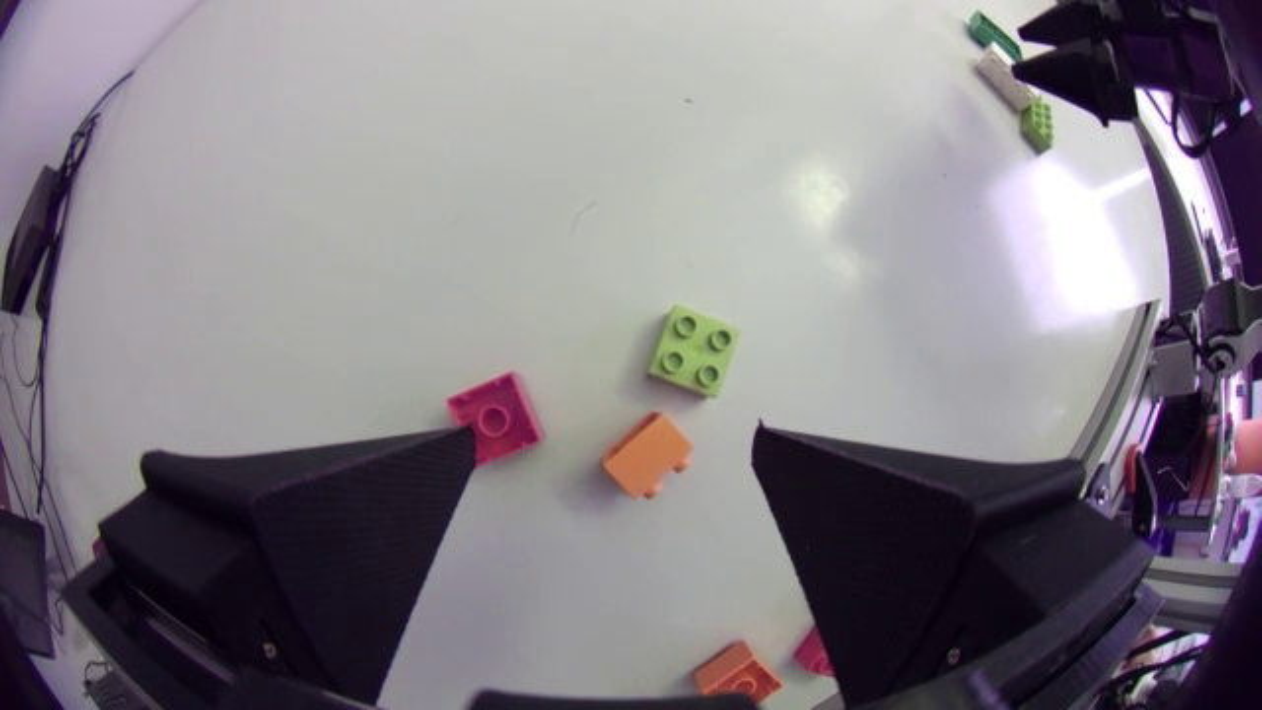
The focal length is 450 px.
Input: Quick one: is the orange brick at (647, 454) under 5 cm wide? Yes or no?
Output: yes
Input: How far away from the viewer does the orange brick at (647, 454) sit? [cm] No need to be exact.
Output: 17 cm
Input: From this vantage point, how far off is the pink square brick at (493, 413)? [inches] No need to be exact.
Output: 7 in
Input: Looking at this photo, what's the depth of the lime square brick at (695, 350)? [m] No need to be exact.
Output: 0.19 m
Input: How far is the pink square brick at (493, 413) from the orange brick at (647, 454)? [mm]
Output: 65 mm
